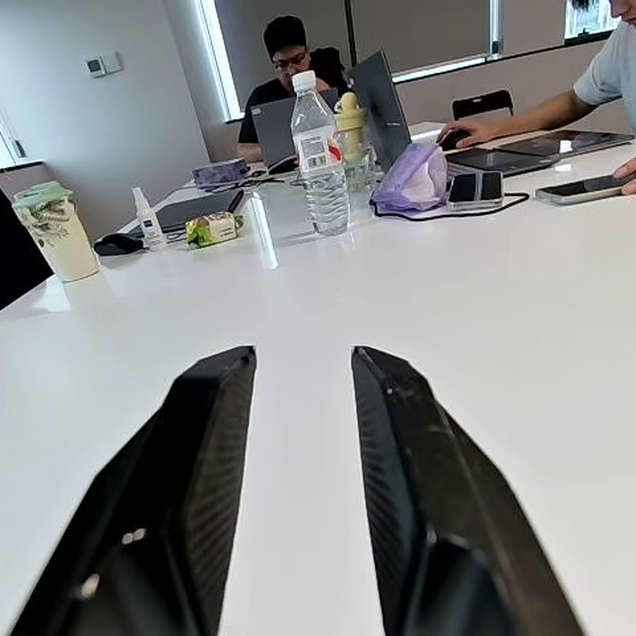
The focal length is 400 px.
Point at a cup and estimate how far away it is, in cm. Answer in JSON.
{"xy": [45, 208], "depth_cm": 59.1}
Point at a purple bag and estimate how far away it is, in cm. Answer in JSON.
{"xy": [414, 182], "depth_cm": 61.6}
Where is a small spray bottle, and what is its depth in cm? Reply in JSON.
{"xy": [155, 239], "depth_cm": 73.9}
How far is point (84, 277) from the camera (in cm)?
66.1
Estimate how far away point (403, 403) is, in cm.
6.8
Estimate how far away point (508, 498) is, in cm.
5.9
